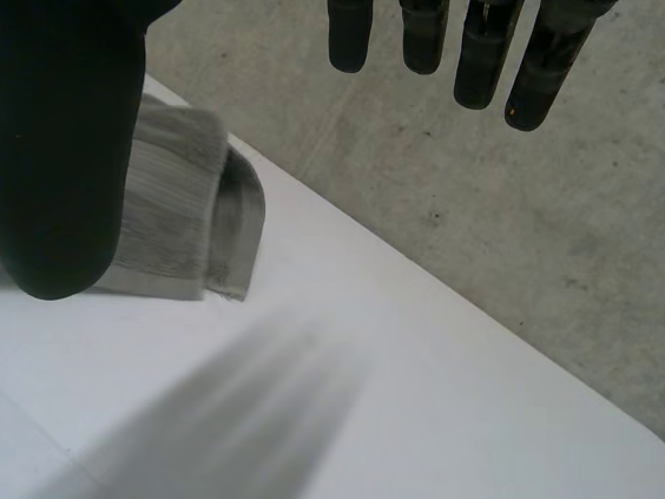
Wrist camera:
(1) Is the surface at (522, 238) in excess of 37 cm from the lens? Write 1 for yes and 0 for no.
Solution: 1
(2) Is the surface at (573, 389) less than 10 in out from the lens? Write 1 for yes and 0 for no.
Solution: 0
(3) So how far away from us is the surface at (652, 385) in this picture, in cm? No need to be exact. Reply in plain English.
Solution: In camera coordinates, the surface at (652, 385) has a depth of 64 cm.
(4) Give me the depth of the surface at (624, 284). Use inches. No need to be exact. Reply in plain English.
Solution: The camera is separated from the surface at (624, 284) by 24 in.
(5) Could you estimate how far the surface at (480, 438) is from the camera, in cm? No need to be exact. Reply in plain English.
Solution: The estimated depth of the surface at (480, 438) from the camera is 42 cm.
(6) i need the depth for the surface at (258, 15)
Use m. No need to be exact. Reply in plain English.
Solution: From the viewpoint of this photo, the surface at (258, 15) is 0.70 m away.
